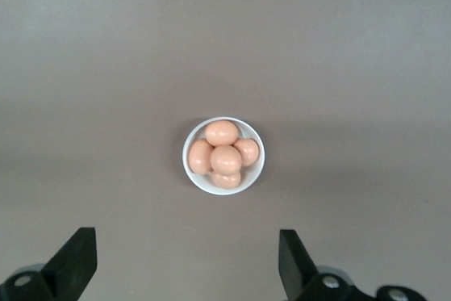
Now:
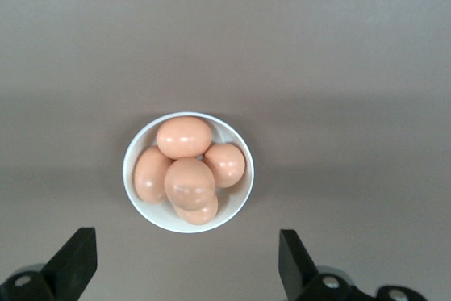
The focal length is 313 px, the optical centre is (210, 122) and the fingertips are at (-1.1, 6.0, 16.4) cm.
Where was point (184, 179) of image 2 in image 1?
[224, 155]
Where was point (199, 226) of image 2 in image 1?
[227, 190]
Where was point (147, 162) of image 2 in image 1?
[197, 148]
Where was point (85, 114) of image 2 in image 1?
[156, 116]
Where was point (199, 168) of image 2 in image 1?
[232, 150]
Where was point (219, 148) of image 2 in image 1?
[243, 141]
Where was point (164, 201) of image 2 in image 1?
[208, 173]
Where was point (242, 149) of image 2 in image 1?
[257, 142]
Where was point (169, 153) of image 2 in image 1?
[213, 142]
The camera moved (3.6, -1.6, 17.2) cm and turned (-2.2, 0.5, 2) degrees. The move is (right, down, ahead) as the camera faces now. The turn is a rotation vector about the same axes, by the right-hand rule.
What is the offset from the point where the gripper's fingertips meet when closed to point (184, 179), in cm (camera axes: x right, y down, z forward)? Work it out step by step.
Match in image 1: (224, 155)
Lens distortion: small
Without the rotation = (224, 155) rotated by (2.2, -0.5, -2) degrees = (222, 142)
Shift in x = 222 - 184 = 38 px
Pixels from centre = 222 - 210 = 12 px
Depth = (focal length * move right - pixels from centre * move ahead) / shift = (313 * 3.6 - 12 * 17.2) / 38 = (1126.8 - 206.4) / 38 = 920.4 / 38 = 24.2 cm
Right of the camera = (x - centre x) * depth / focal length = (184 - 210) * 24.2 / 313 = -2.0 cm
Down from the camera = (y - centre y) * depth / focal length = (179 - 122) * 24.2 / 313 = 4.4 cm
From the fingertips = (right, down, depth) - fingertips = (-2.0, 4.4, 24.2) - (-1.1, 6.0, 16.4) = (-0.9, -1.6, 7.8) cm
Between the fingers? no
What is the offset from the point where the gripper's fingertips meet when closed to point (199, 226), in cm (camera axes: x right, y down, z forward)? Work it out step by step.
Match in image 1: (227, 190)
Lens distortion: small
Without the rotation = (227, 190) rotated by (2.2, -0.5, -2) degrees = (226, 177)
Shift in y = 177 - 226 = -49 px
Pixels from centre = 177 - 122 = 55 px
Depth = (focal length * move down - pixels from centre * move ahead) / shift = (313 * (-1.6) - 55 * 17.2) / (-49) = (-500.8 - 946) / (-49) = -1446.8 / (-49) = 29.5 cm
Right of the camera = (x - centre x) * depth / focal length = (199 - 210) * 29.5 / 313 = -1.0 cm
Down from the camera = (y - centre y) * depth / focal length = (226 - 122) * 29.5 / 313 = 9.8 cm
From the fingertips = (right, down, depth) - fingertips = (-1.0, 9.8, 29.5) - (-1.1, 6.0, 16.4) = (0.1, 3.8, 13.1) cm
Between the fingers? no
